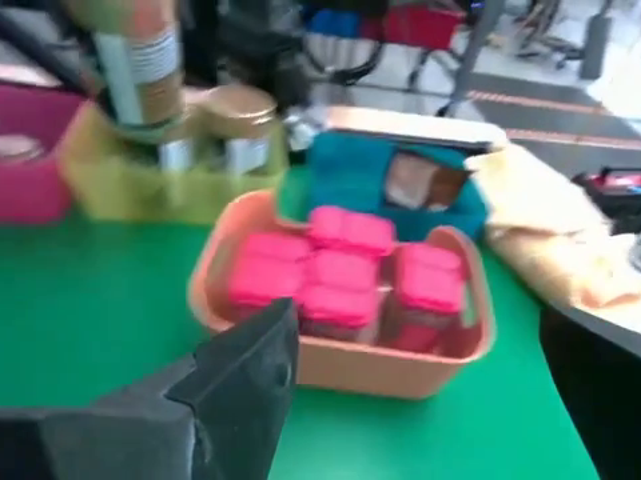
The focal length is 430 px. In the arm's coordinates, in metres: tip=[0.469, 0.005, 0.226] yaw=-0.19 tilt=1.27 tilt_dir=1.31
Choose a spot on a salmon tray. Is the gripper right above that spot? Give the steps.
Salmon tray: pixel (350, 360)
Going straight down, the gripper lands: below the image
Error right in the image ~ 0.002 m
Error up in the image ~ 0.100 m
Image right, in the arm's axes = (cos(yaw), sin(yaw)) = (cos(-0.19), sin(-0.19)) = (0.982, -0.189)
Image up, in the arm's axes = (-sin(yaw), cos(yaw)) = (0.189, 0.982)
Move = error right * image right + error up * image up = 0.002 * (0.982, -0.189) + 0.100 * (0.189, 0.982) = (0.021, 0.098) m
Goal = tip + move = (0.469, 0.005) + (0.021, 0.098) = (0.490, 0.103) m
Distance to move = sqrt(0.021**2 + 0.098**2) = 0.100 m
Lined up (within 0.02 m)? 0.100 >= 0.02, so no
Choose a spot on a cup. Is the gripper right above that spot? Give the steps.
Cup: pixel (138, 67)
Going straight down, the gripper lands: below the image
Error right in the image ~ -0.164 m
Error up in the image ~ 0.207 m
Image right, in the arm's axes = (cos(yaw), sin(yaw)) = (cos(-0.19), sin(-0.19)) = (0.982, -0.189)
Image up, in the arm's axes = (-sin(yaw), cos(yaw)) = (0.189, 0.982)
Move = error right * image right + error up * image up = -0.164 * (0.982, -0.189) + 0.207 * (0.189, 0.982) = (-0.122, 0.234) m
Goal = tip + move = (0.469, 0.005) + (-0.122, 0.234) = (0.347, 0.239) m
Distance to move = sqrt((-0.122)**2 + 0.234**2) = 0.264 m
Lined up (within 0.02 m)? 0.264 >= 0.02, so no
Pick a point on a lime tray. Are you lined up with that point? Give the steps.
Lime tray: pixel (164, 180)
Going straight down, the gripper lands: below the image
Error right in the image ~ -0.177 m
Error up in the image ~ 0.258 m
Image right, in the arm's axes = (cos(yaw), sin(yaw)) = (cos(-0.19), sin(-0.19)) = (0.982, -0.189)
Image up, in the arm's axes = (-sin(yaw), cos(yaw)) = (0.189, 0.982)
Move = error right * image right + error up * image up = -0.177 * (0.982, -0.189) + 0.258 * (0.189, 0.982) = (-0.125, 0.287) m
Goal = tip + move = (0.469, 0.005) + (-0.125, 0.287) = (0.344, 0.292) m
Distance to move = sqrt((-0.125)**2 + 0.287**2) = 0.313 m
Lined up (within 0.02 m)? 0.313 >= 0.02, so no
